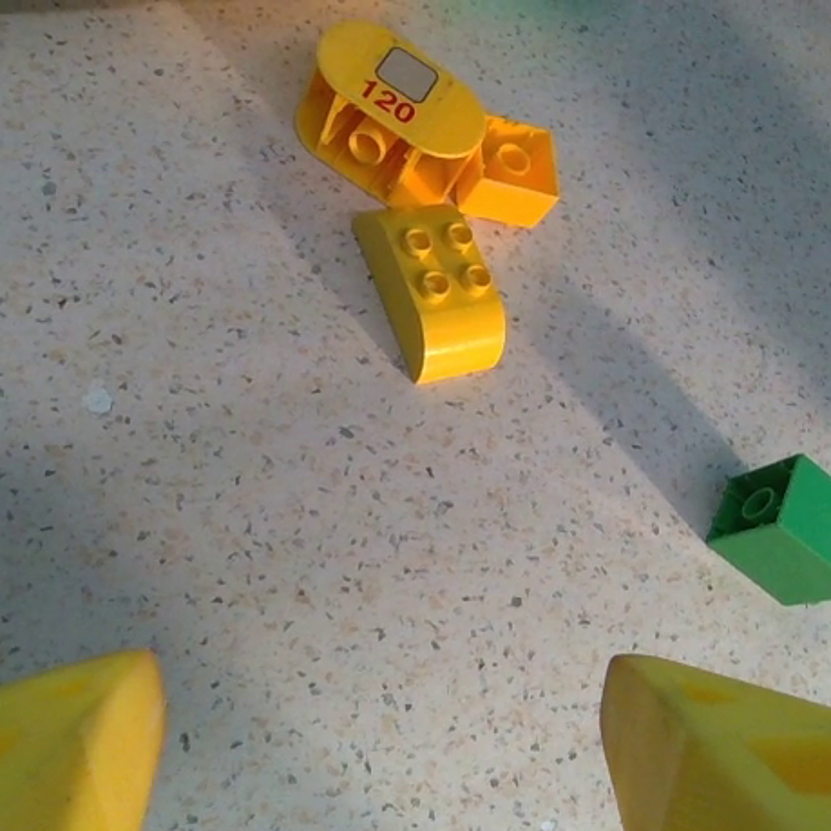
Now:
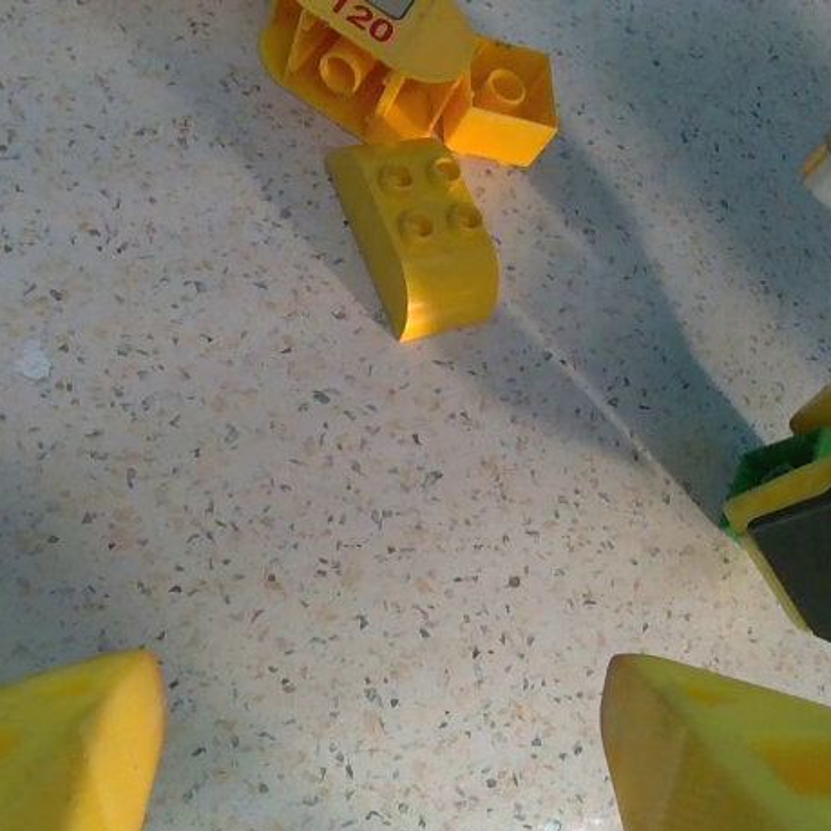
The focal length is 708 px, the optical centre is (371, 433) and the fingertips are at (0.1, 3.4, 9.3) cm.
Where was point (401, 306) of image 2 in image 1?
[417, 353]
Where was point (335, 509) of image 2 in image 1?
[358, 533]
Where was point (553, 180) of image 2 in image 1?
[555, 239]
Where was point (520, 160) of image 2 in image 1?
[525, 222]
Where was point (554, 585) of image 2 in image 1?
[553, 606]
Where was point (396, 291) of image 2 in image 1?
[414, 339]
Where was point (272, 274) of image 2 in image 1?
[304, 323]
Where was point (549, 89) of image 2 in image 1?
[551, 162]
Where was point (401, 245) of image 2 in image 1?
[419, 299]
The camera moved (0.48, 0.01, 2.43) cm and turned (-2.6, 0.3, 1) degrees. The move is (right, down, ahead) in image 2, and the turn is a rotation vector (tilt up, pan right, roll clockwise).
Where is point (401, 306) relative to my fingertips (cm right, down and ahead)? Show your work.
In image 1: (417, 353)
Lens distortion: small
Corrected for the turn = (417, 353) rotated by (2.6, -0.3, -1) degrees = (412, 320)
Shift in y = 320 - 306 = 14 px
Pixels from centre = 320 - 433 = -113 px
Depth = (focal length * move down - pixels from centre * move ahead) / shift = (708 * 0.01 - (-113) * 2.43) / 14 = (7.08 - (-274.59)) / 14 = 281.67 / 14 = 20.1 cm
Right of the camera = (x - centre x) * depth / focal length = (401 - 371) * 20.1 / 708 = 0.9 cm
Down from the camera = (y - centre y) * depth / focal length = (306 - 433) * 20.1 / 708 = -3.6 cm
From the fingertips = (right, down, depth) - fingertips = (0.9, -3.6, 20.1) - (0.1, 3.4, 9.3) = (0.8, -7.0, 10.8) cm
Would closing now pinch that exact spot? no
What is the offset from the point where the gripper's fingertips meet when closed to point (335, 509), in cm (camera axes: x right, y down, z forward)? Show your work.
In image 1: (358, 533)
Lens distortion: small
Corrected for the turn = (358, 533) rotated by (2.6, -0.3, -1) degrees = (356, 501)
Shift in x = 356 - 335 = 21 px
Pixels from centre = 356 - 371 = -15 px
Depth = (focal length * move right - pixels from centre * move ahead) / shift = (708 * 0.48 - (-15) * 2.43) / 21 = (339.84 - (-36.45)) / 21 = 376.29 / 21 = 17.9 cm
Right of the camera = (x - centre x) * depth / focal length = (335 - 371) * 17.9 / 708 = -0.9 cm
Down from the camera = (y - centre y) * depth / focal length = (509 - 433) * 17.9 / 708 = 1.9 cm
From the fingertips = (right, down, depth) - fingertips = (-0.9, 1.9, 17.9) - (0.1, 3.4, 9.3) = (-1.0, -1.5, 8.6) cm
Would closing now pinch that exact spot? no
